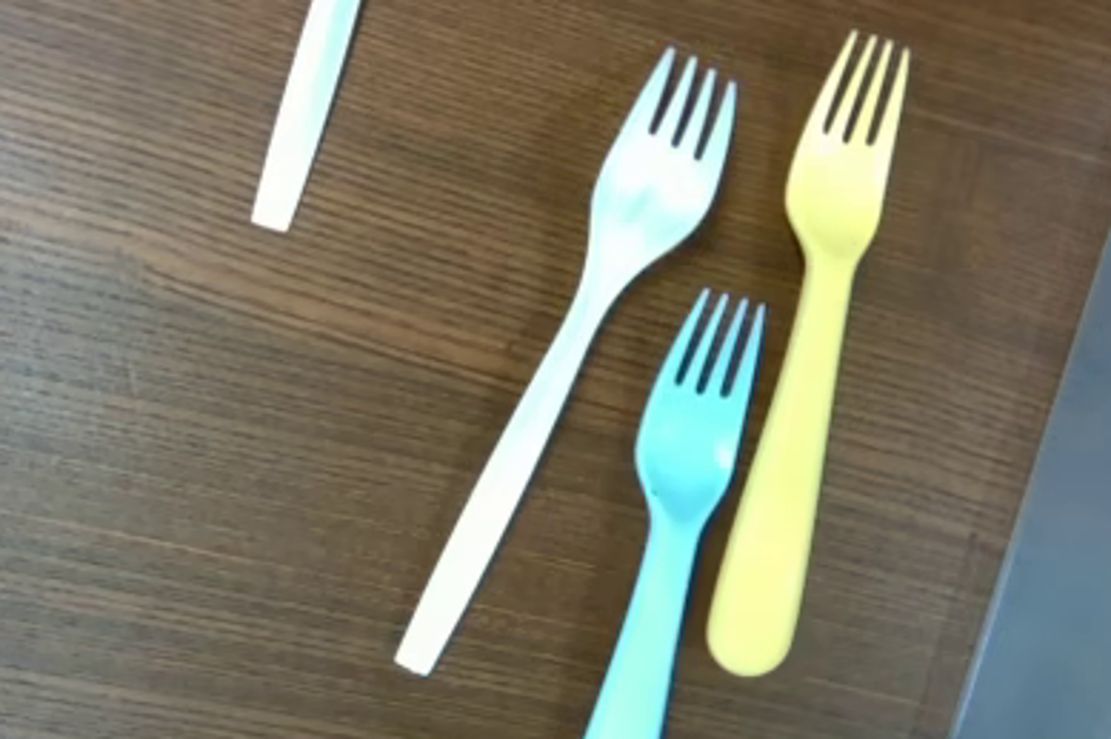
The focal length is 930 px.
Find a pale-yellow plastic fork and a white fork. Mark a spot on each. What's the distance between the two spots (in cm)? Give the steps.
Pale-yellow plastic fork: pixel (846, 144), depth ~ 23.3 cm
White fork: pixel (664, 166), depth ~ 22.0 cm
Difference in the image plane ~ 5.0 cm
Depth difference = 23.3 - 22.0 = 1.3 cm
Total distance = sqrt(difference in the image plane**2 + depth difference**2) = sqrt(5.0**2 + 1.3**2) = 5.2 cm
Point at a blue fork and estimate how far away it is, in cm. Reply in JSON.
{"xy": [695, 418], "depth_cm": 22.8}
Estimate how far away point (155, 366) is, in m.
0.218
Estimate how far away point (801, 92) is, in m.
0.239
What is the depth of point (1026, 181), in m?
0.246
